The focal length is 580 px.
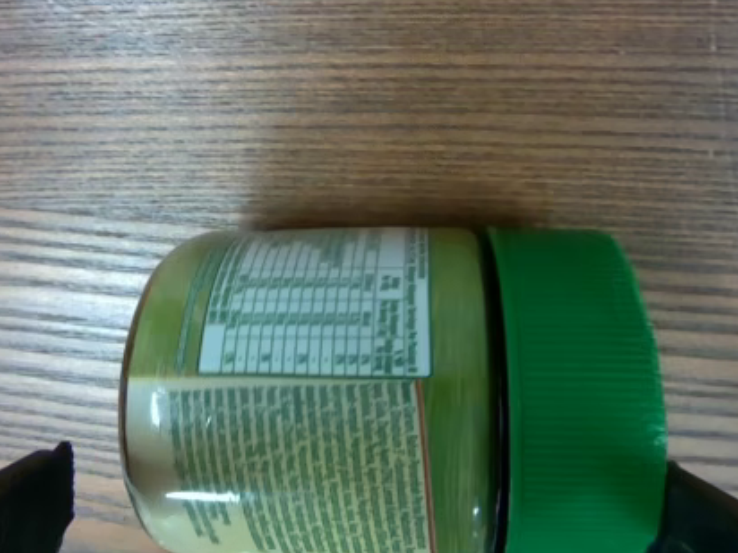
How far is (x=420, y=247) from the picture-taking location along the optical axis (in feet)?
0.340

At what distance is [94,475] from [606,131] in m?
0.181

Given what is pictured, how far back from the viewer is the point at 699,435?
0.157 meters

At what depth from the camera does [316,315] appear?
0.092 m

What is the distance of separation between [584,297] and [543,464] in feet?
0.090

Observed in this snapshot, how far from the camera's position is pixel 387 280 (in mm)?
96

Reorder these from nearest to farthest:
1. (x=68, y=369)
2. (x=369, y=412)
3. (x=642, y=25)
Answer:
(x=369, y=412)
(x=642, y=25)
(x=68, y=369)

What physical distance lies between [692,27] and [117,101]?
122 millimetres

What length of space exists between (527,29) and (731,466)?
12.9cm

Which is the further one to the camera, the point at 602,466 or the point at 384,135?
the point at 384,135

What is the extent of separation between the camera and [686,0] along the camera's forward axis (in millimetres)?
112

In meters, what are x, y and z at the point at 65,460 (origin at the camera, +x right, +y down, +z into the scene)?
(-0.050, 0.031, 0.094)

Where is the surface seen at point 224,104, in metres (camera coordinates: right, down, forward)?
(-0.032, -0.039, 0.129)

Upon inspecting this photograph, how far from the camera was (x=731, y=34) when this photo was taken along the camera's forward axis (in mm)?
114

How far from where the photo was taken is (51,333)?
0.162m

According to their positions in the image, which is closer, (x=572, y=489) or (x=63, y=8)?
(x=572, y=489)

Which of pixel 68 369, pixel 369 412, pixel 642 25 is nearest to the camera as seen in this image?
pixel 369 412

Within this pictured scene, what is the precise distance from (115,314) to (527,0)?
0.417 feet

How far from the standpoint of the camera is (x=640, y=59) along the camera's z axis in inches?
4.63

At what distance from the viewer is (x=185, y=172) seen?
13.7cm

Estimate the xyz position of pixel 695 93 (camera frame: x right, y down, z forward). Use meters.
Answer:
(0.066, -0.037, 0.120)

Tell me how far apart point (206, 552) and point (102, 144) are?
94 mm
